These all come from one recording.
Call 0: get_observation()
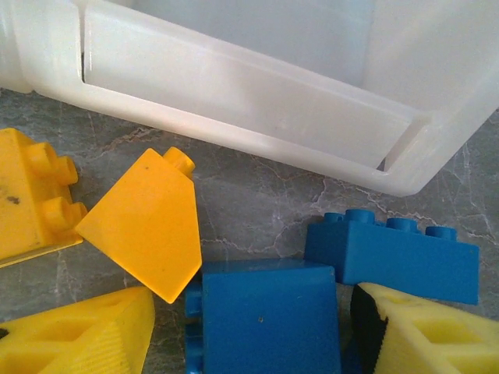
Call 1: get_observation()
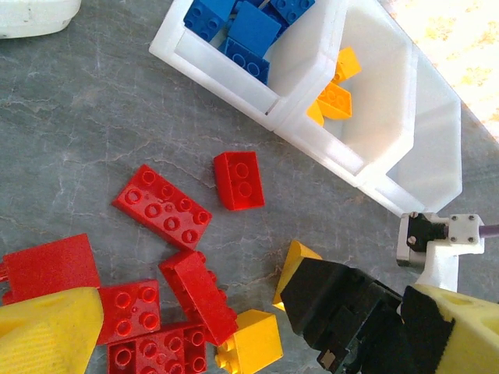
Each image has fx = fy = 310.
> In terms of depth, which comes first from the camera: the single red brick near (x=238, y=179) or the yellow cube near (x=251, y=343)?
the yellow cube
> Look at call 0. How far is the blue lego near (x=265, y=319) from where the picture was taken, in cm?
I'd estimate 8.3 centimetres.
